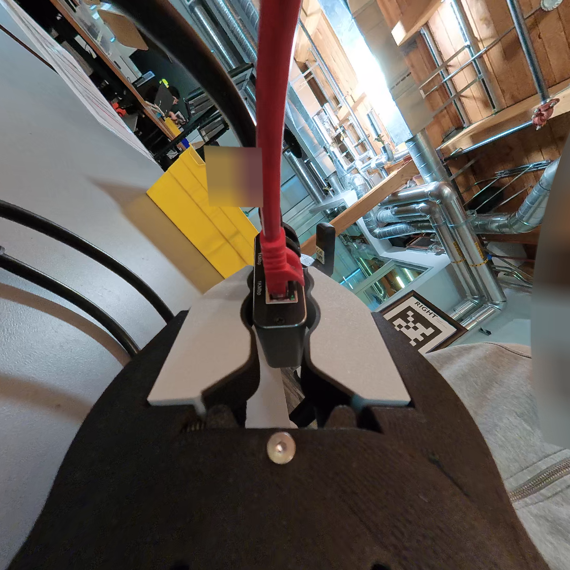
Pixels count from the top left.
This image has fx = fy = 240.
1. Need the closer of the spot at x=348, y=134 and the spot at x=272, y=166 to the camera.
The spot at x=272, y=166
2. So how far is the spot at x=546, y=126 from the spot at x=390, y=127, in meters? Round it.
1.3 m
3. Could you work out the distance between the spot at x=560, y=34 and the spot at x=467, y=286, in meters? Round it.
2.2 m
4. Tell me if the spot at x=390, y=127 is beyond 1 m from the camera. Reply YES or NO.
YES
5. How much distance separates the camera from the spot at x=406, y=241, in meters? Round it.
4.3 m
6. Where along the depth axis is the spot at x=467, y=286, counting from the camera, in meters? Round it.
2.9 m
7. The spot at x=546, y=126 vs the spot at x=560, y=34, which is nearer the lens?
The spot at x=560, y=34
